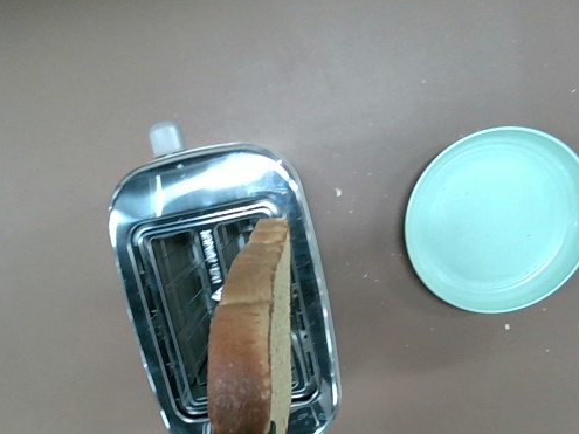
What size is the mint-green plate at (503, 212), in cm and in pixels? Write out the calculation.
Physical size ~ 19.8 cm
Opposite edges: (431, 289), (569, 150)
Size in pixels = sqrt((569 - 431)**2 + (289 - 150)**2) = 196 px
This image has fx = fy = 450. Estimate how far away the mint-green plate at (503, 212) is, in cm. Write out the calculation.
Distance from the camera = focal length * physical size / size in pixels = 450 * 19.8 / 196 = 45.5 cm
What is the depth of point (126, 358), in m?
0.558
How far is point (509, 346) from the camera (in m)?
0.532
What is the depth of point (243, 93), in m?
0.487
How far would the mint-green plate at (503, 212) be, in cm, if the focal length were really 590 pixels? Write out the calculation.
Distance from the camera = focal length * physical size / size in pixels = 590 * 19.8 / 196 = 59.6 cm
